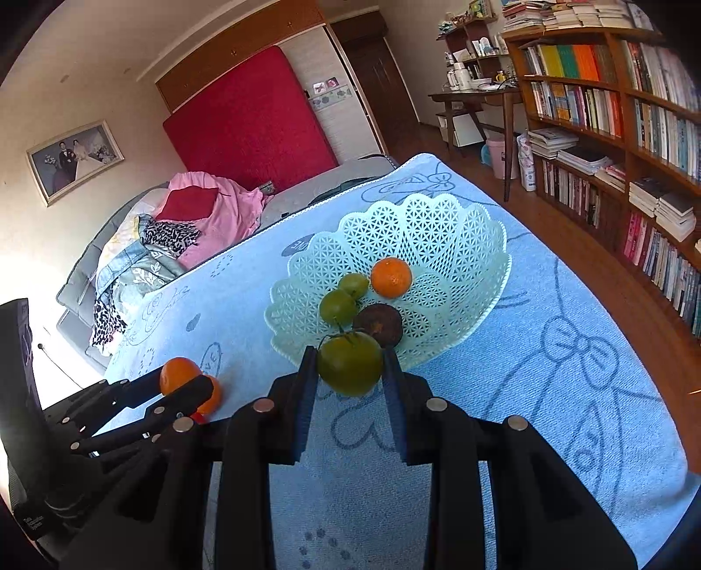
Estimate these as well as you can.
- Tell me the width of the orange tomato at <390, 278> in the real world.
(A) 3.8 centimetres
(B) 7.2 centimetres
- A
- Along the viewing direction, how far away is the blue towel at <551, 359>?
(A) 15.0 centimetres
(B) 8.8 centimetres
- A
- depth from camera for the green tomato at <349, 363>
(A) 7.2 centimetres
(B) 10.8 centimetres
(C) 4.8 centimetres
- B
